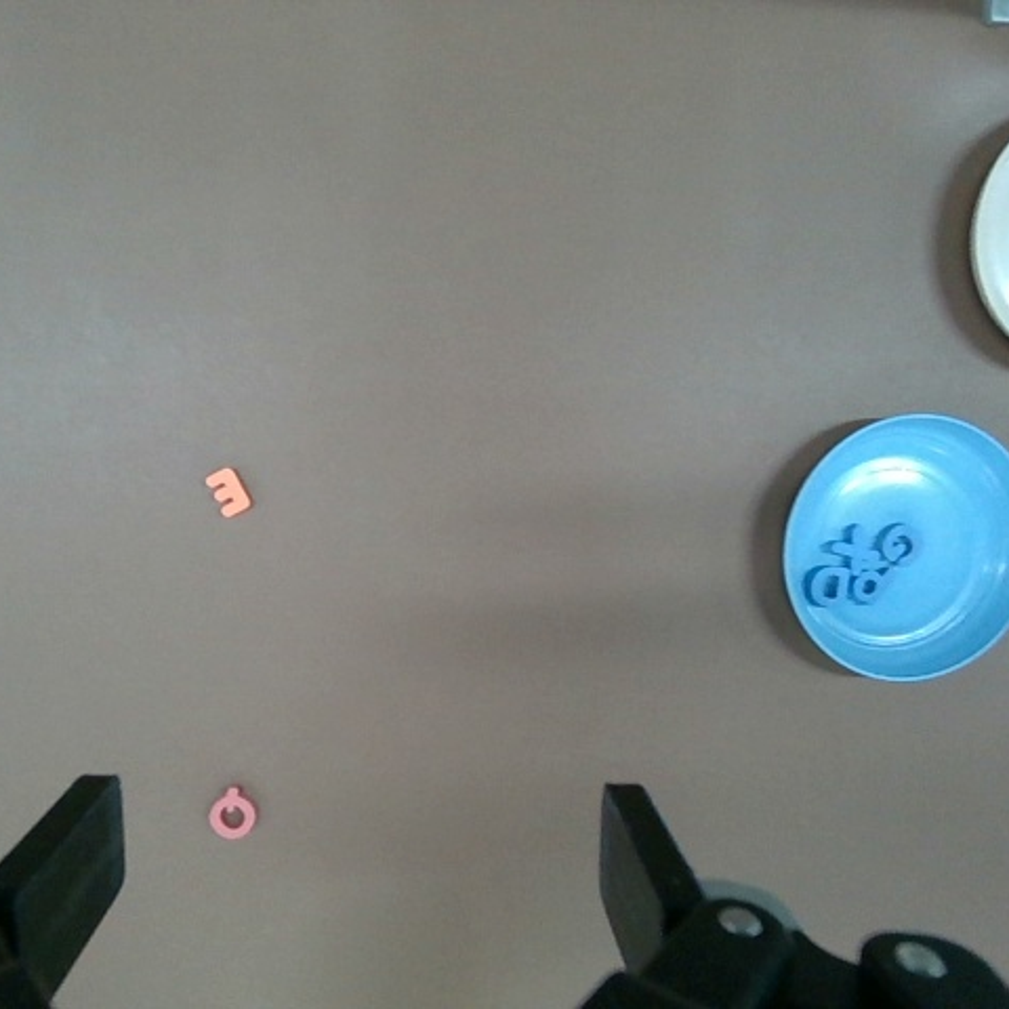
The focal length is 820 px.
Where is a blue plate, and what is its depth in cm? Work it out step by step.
Location: (915, 530)
Opposite edges: (912, 415), (912, 680)
Size in pixels = 680 - 415 = 265 px
Physical size ≈ 20.0 cm
Depth = focal length × physical size / size in pixels = 820 × 20.0 / 265 = 61.9 cm
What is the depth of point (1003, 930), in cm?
65.9
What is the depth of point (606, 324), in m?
0.591
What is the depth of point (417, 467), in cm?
59.0
